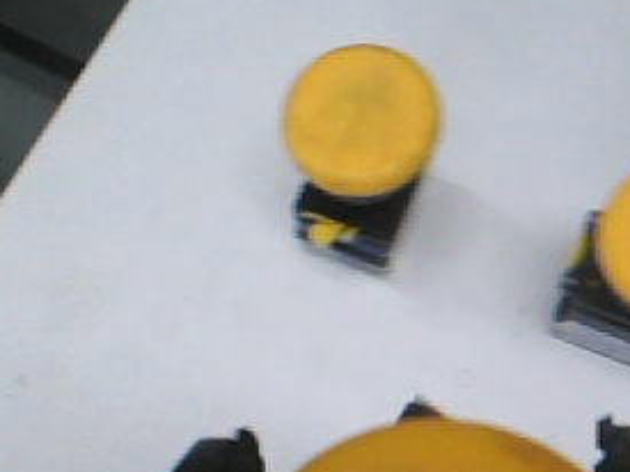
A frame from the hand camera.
Judging from the image, how far is pixel [589, 276] from pixel [438, 436]?
1) 18.9 cm
2) 9.9 cm
1)
In this picture, how far from the camera is pixel [626, 354]?
1) 30.4 cm
2) 45.8 cm
1)
Distance from pixel [495, 328] to pixel [58, 356]?
1) 20.0 cm
2) 12.5 cm
3) 32.0 cm
4) 7.8 cm
2)
For this image, determine the depth of pixel [495, 328].
1) 55.8 cm
2) 32.1 cm
3) 18.5 cm
2)
